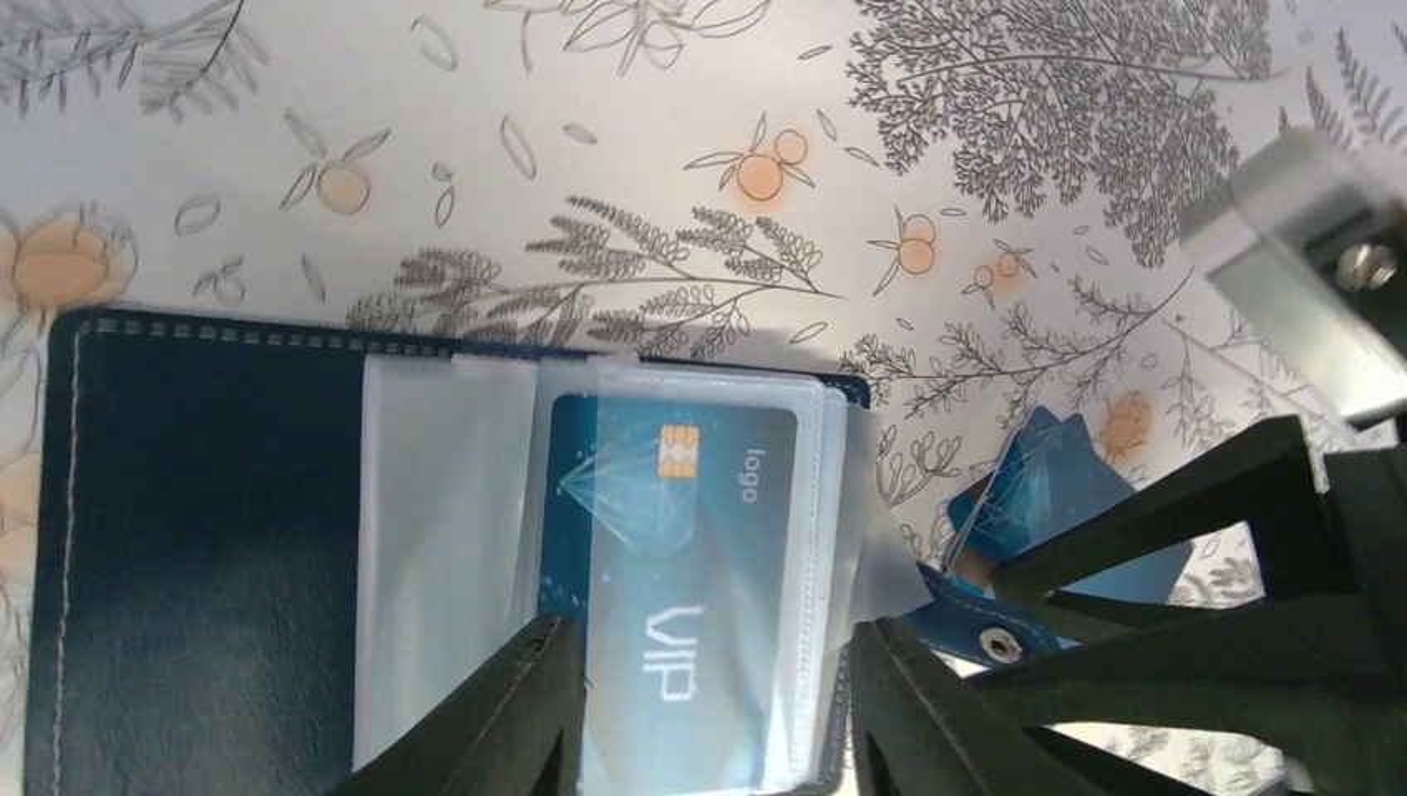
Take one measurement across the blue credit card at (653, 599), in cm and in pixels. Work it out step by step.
True span ≈ 5.3 cm
Endpoints: (539, 590), (779, 609)
Span in the image = √((779 - 539)² + (609 - 590)²) = 241 px
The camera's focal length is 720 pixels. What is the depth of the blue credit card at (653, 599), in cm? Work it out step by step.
Depth = focal length × true span / span in the image = 720 × 5.3 / 241 = 15.8 cm
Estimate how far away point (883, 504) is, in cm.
18.4
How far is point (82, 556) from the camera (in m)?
0.129
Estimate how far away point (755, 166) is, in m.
0.168
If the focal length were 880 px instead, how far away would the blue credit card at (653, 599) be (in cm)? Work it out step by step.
Depth = focal length × true span / span in the image = 880 × 5.3 / 241 = 19.4 cm
